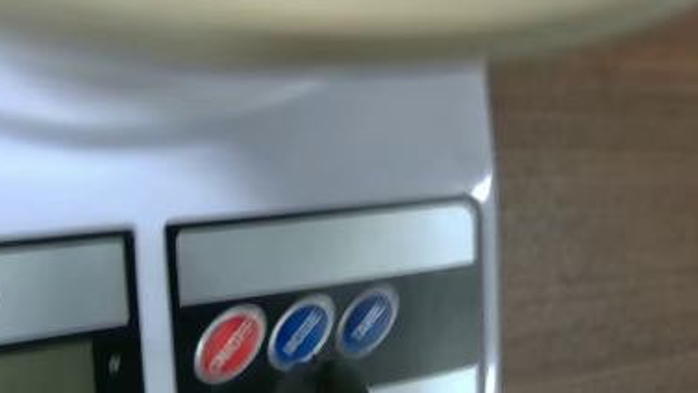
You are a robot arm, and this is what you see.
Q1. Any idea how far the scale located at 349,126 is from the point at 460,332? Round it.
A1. 5cm.

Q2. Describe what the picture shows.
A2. It shows a close, blurry view of a silver device with a dark panel, one red and two blue oval buttons, and part of a grey-green display, with a pale rounded object above it and a brown wood-grain surface to the right.

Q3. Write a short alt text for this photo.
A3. A blurry close-up of a silver digital scale's control panel on a brown wood-grain surface.

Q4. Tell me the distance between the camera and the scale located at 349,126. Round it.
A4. 12cm.

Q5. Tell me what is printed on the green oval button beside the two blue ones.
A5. That button is red, not green; its lettering is too blurry to read for sure.

